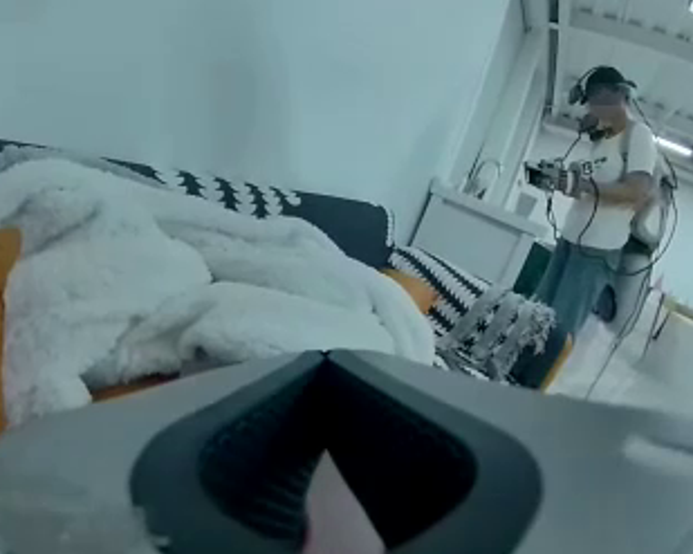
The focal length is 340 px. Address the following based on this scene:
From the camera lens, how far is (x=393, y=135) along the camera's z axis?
2.962 feet

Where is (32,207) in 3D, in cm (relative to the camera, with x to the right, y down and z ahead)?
(-24.9, -4.0, 20.3)

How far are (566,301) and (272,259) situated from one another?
1353 mm

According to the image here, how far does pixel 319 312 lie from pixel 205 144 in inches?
11.94

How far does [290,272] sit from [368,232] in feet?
1.72

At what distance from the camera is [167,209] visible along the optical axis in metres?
0.32

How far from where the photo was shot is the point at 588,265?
124.3 cm

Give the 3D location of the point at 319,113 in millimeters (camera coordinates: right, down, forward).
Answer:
(-50, -319, 609)

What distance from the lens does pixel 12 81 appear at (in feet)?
0.68

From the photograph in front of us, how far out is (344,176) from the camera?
2.610ft

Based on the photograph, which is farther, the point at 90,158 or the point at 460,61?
the point at 460,61

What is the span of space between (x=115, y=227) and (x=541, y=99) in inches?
185.36

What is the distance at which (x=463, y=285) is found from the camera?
0.92 meters

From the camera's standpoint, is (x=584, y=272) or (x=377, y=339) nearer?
(x=377, y=339)

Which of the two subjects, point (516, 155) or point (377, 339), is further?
point (516, 155)

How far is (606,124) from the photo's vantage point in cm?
104.1

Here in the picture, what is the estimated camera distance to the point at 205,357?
27.3 centimetres
